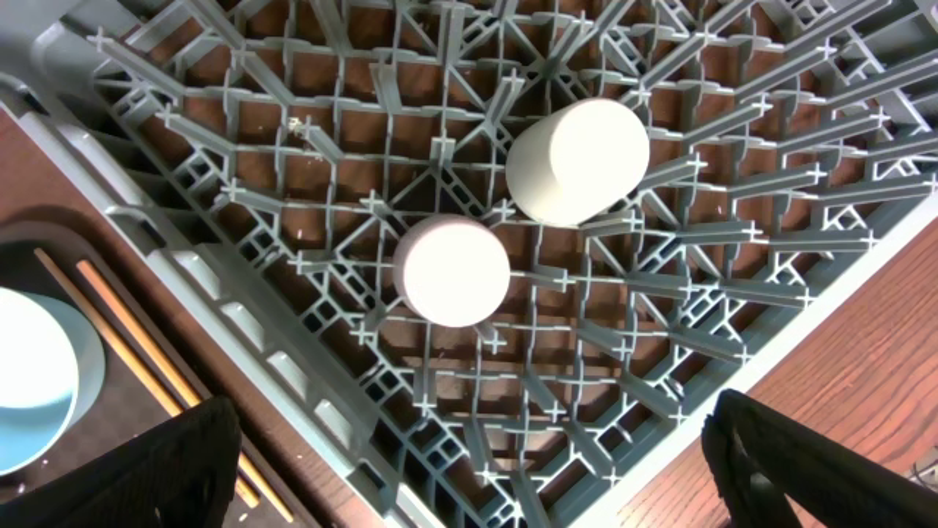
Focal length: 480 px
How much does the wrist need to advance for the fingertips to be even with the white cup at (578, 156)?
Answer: About 18.7 centimeters, forward only.
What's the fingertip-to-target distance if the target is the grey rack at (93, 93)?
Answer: Roughly 37.2 centimeters.
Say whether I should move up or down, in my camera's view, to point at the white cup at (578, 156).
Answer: Head up to aim at the white cup at (578, 156).
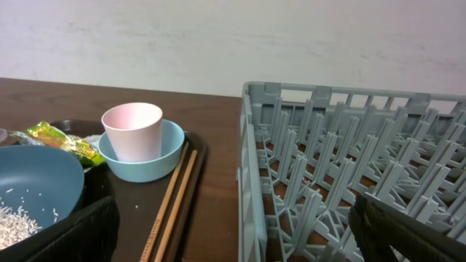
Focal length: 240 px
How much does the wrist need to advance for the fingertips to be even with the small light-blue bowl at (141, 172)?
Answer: About 18.7 centimeters, forward only.
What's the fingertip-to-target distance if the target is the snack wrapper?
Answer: Roughly 36.4 centimeters.
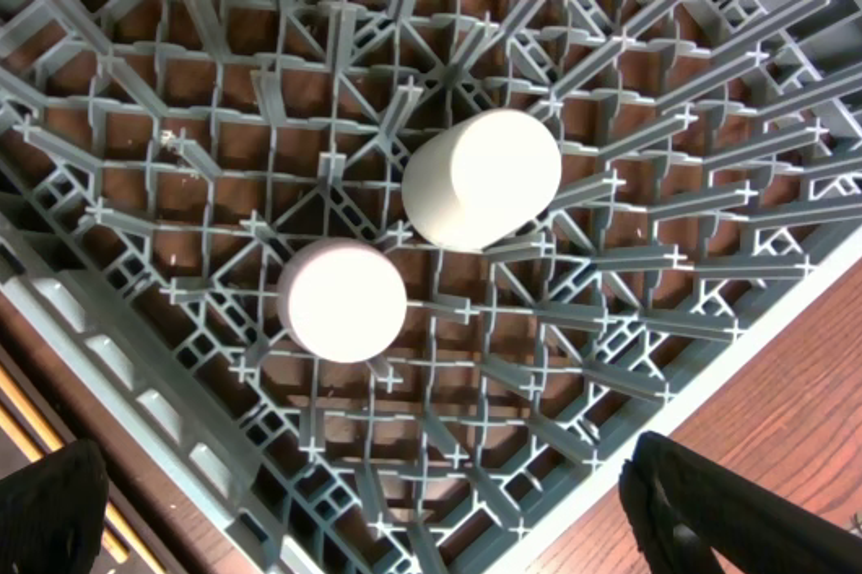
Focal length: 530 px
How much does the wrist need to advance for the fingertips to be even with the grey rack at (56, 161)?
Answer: About 26.1 centimeters, forward only.
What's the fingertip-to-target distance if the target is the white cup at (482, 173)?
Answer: Roughly 19.7 centimeters.
